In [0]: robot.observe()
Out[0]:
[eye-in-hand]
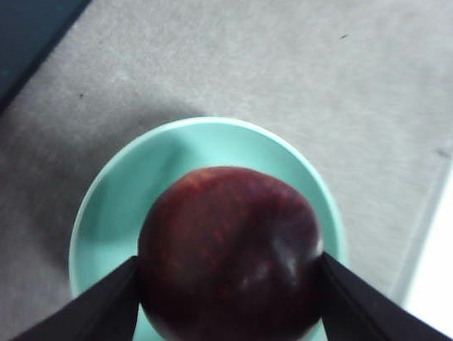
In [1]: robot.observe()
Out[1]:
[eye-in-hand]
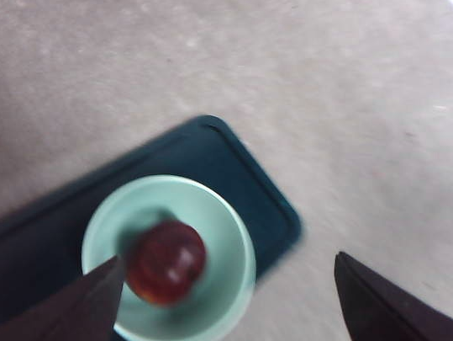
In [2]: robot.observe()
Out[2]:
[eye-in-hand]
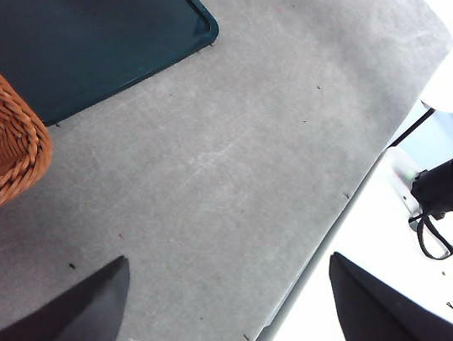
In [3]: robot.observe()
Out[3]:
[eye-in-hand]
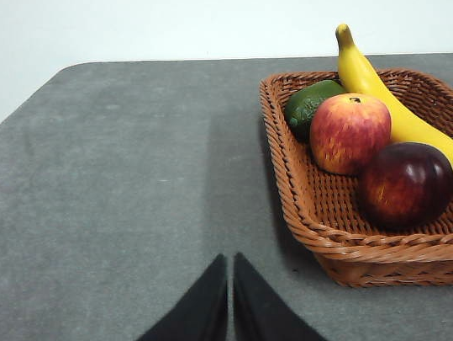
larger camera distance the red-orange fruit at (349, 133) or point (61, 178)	Point (61, 178)
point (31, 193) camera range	35.5 centimetres
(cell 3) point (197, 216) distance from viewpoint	32.3 centimetres
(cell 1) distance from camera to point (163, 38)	42.9 centimetres
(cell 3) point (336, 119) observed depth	32.3 centimetres
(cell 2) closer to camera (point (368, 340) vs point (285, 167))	Point (368, 340)
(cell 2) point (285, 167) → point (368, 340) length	35.1 centimetres
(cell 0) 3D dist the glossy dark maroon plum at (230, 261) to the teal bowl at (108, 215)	9.6 centimetres
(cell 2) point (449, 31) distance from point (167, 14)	70.2 centimetres
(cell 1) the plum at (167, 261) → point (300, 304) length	14.5 centimetres
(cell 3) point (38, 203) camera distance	34.3 centimetres
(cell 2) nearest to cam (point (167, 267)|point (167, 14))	Point (167, 267)
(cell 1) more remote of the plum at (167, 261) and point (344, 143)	Point (344, 143)
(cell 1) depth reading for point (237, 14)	48.9 centimetres
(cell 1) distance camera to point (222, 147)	39.5 centimetres
